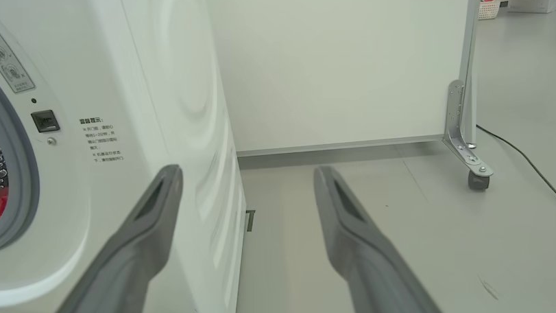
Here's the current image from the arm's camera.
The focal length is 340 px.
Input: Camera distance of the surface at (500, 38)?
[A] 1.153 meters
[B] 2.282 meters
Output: [B]
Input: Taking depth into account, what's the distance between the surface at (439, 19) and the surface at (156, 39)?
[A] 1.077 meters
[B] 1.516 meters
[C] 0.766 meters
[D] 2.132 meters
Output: [C]
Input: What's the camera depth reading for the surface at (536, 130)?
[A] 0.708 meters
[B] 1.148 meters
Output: [B]
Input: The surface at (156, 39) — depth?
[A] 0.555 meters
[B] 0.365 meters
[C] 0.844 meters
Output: [B]
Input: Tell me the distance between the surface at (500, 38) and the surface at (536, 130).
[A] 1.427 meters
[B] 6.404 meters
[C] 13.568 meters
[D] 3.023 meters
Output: [A]
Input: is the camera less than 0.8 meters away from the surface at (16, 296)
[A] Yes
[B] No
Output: [A]
